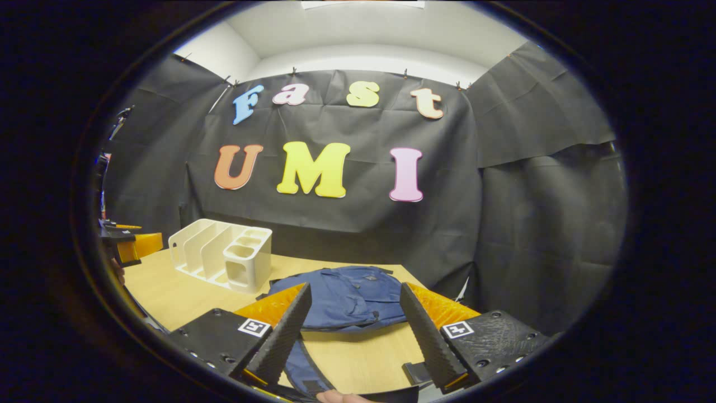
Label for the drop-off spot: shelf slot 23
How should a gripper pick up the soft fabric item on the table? It should pinch a firm fold or strap of the fabric and lift slowly, since the item can sag and shift.
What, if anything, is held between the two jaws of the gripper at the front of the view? The jaws are open and do not appear to be gripping anything.
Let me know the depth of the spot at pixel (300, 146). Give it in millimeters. 858 mm
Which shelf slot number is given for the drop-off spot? The drop-off spot is shelf slot 23.
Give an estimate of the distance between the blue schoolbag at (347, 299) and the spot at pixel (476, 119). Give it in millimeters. 1144 mm
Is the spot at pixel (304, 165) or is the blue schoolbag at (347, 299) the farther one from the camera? the spot at pixel (304, 165)
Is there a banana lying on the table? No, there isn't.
